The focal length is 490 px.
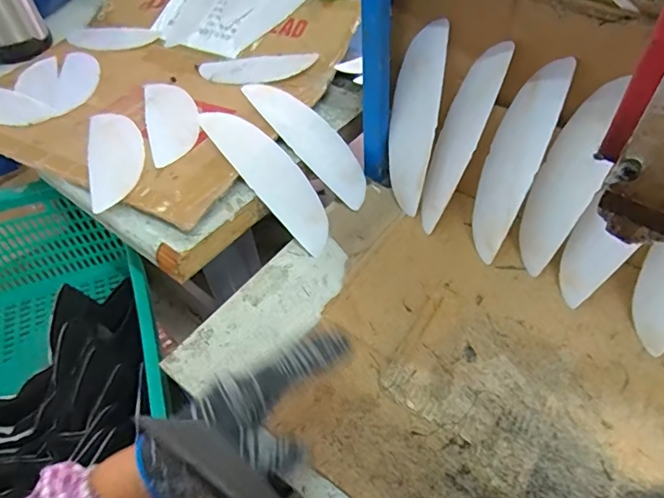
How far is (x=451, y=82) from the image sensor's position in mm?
579

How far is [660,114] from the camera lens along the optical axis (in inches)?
7.15

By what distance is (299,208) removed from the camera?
63.1 cm

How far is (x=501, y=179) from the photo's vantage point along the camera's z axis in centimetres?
56.7

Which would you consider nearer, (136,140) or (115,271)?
(136,140)

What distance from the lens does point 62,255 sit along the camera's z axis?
1.01 meters

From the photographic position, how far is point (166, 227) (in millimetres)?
580

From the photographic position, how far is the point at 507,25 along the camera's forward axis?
20.17 inches

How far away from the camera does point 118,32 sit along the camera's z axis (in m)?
0.88

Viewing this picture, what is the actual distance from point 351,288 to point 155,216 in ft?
0.82

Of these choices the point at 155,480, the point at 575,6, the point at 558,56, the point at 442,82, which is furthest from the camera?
the point at 442,82

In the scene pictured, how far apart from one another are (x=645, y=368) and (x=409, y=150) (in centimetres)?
34.6

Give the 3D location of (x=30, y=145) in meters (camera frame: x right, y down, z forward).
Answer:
(-0.422, -0.145, 0.685)

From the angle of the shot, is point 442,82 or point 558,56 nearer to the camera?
point 558,56

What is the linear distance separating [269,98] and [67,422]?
1.754 feet

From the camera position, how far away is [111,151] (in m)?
0.66

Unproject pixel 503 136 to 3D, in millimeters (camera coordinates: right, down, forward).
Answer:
(198, -130, 570)

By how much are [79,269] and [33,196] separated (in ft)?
0.70

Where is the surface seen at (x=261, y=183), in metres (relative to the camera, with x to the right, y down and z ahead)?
(-0.089, -0.083, 0.622)

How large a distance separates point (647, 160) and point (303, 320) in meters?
0.41

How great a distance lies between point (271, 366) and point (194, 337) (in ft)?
0.71

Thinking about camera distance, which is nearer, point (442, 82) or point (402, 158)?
point (442, 82)

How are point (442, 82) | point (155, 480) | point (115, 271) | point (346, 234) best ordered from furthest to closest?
point (115, 271) > point (346, 234) > point (442, 82) > point (155, 480)
